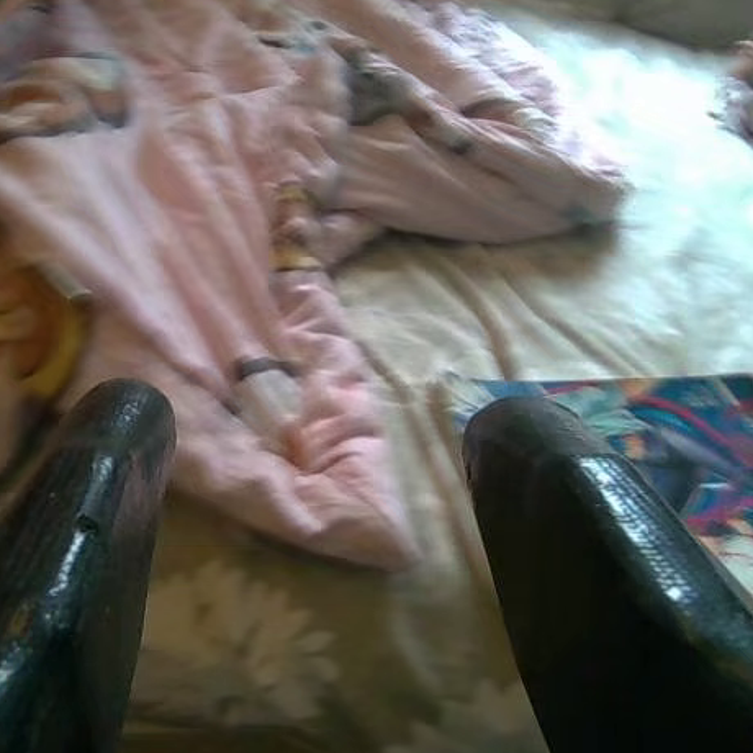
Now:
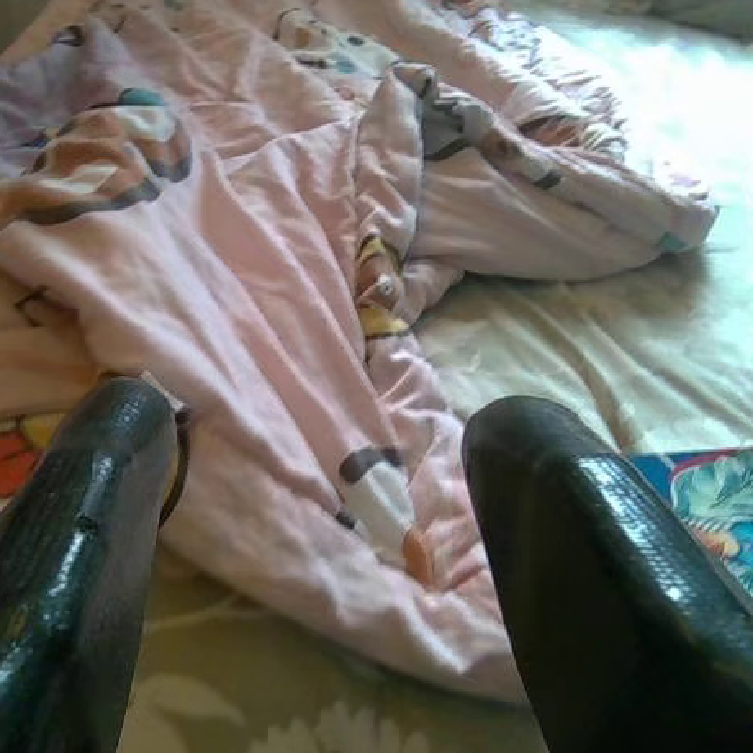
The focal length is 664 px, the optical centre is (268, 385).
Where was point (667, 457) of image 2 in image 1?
[539, 384]
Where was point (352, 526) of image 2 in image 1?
[238, 413]
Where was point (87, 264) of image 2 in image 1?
[15, 178]
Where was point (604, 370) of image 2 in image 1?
[503, 318]
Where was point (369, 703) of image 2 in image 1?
[241, 565]
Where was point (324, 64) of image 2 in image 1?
[285, 44]
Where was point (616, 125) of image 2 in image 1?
[547, 109]
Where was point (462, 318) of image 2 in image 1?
[378, 267]
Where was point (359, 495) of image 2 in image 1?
[249, 391]
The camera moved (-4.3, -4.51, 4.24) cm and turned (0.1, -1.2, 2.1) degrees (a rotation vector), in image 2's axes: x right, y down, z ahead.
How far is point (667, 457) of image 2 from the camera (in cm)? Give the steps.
Match in image 1: (539, 384)
Lens distortion: small
Corrected for the turn = (539, 384) rotated by (-0.1, 1.2, -2.1) degrees = (555, 375)
Disparity in x = 555 - 667 = -112 px
Pixels from centre = 555 - 268 = 287 px
Depth = (focal length · move right - pixels from centre · move ahead) / disparity = (664 · (-4.3) - 287 · 4.24) / (-112) = (-2855.2 - 1216.88) / (-112) = -4072.08 / (-112) = 36.4 cm
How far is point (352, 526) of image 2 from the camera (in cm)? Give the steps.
Match in image 1: (238, 413)
Lens distortion: small
Corrected for the turn = (238, 413) rotated by (-0.1, 1.2, -2.1) degrees = (253, 415)
Disparity in y = 415 - 526 = -111 px
Pixels from centre = 415 - 385 = 30 px
Depth = (focal length · move down - pixels from centre · move ahead) / disparity = (664 · (-4.51) - 30 · 4.24) / (-111) = (-2994.64 - 127.2) / (-111) = -3121.84 / (-111) = 28.1 cm
